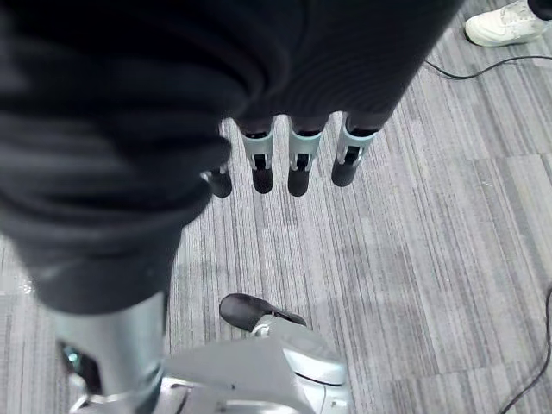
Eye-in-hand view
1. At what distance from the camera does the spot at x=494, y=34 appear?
approx. 30.3 inches
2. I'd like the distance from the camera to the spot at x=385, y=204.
approx. 26.2 inches
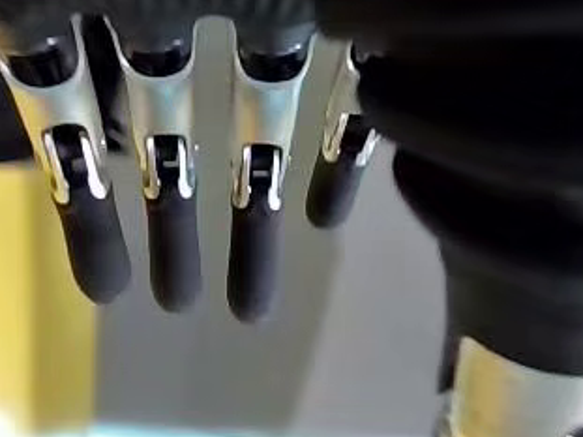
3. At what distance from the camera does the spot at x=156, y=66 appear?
approx. 5.6 inches
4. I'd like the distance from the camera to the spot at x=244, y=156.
approx. 6.6 inches
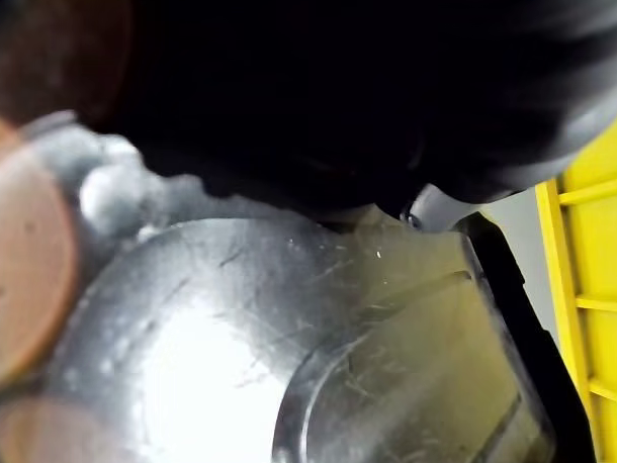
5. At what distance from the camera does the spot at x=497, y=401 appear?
approx. 3.3 inches
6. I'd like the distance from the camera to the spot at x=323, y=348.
approx. 2.8 inches
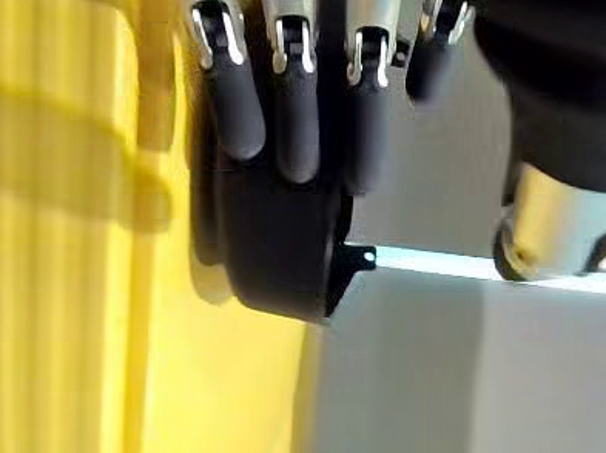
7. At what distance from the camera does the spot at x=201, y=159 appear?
approx. 5.8 inches
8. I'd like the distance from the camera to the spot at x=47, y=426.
approx. 5.4 inches
